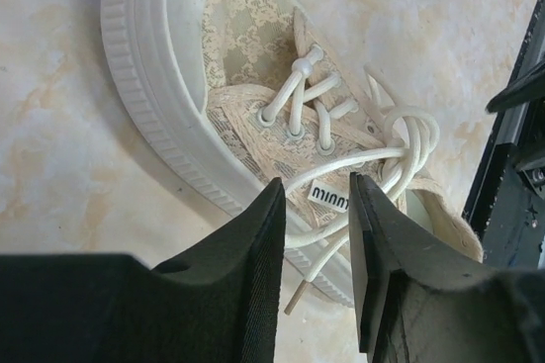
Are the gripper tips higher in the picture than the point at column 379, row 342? yes
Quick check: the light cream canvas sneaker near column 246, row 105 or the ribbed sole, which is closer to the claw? light cream canvas sneaker
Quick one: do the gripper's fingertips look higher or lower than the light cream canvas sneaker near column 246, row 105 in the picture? lower
